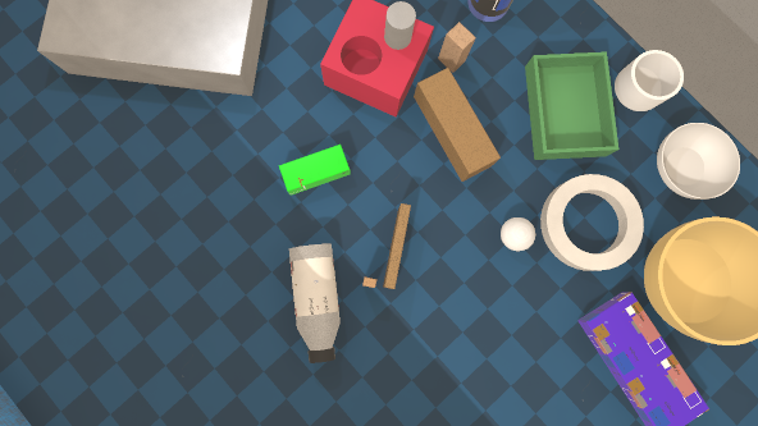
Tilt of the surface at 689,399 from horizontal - 0°
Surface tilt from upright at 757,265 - 10°
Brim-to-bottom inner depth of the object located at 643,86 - 4.3 cm
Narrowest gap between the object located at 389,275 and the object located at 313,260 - 5.4 cm
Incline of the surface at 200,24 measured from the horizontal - 0°
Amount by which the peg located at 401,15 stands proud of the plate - 5.4 cm
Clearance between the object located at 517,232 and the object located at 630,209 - 1.5 cm
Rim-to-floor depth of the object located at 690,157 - 3.4 cm
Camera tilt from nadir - 7°
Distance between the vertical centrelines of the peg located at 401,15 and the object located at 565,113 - 22.3 cm
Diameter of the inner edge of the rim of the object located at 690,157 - 8.9 cm
